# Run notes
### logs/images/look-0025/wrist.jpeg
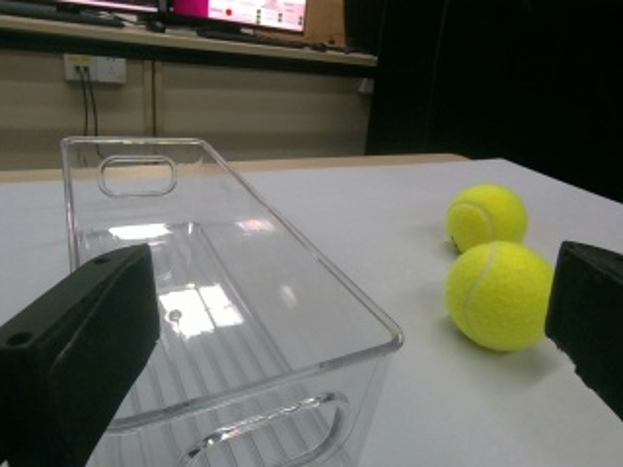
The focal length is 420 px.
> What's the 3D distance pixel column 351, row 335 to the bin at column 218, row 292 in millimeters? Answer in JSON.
{"answer_mm": 129}
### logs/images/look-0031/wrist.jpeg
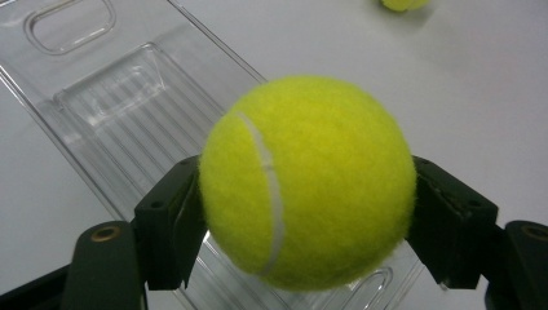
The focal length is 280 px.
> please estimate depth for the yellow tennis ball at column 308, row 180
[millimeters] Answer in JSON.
{"answer_mm": 64}
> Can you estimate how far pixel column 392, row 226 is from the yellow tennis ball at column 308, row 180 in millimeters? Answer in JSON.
{"answer_mm": 26}
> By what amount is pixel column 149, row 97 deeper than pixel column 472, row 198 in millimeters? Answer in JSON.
{"answer_mm": 156}
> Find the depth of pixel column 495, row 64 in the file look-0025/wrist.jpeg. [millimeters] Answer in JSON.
{"answer_mm": 1174}
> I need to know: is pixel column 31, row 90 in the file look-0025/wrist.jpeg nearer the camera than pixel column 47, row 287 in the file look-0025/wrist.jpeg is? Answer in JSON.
{"answer": false}
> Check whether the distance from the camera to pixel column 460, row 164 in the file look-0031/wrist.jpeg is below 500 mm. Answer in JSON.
{"answer": true}
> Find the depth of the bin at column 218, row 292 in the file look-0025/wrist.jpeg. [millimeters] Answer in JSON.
{"answer_mm": 279}
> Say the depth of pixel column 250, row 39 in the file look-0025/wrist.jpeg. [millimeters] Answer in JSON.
{"answer_mm": 1567}
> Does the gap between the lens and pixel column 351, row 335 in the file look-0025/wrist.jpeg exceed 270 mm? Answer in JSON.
{"answer": false}
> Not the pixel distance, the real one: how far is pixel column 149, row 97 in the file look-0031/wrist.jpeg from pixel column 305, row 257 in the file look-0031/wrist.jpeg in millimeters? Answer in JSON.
{"answer_mm": 205}
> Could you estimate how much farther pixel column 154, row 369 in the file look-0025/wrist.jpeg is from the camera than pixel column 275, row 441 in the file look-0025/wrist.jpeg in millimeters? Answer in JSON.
{"answer_mm": 30}
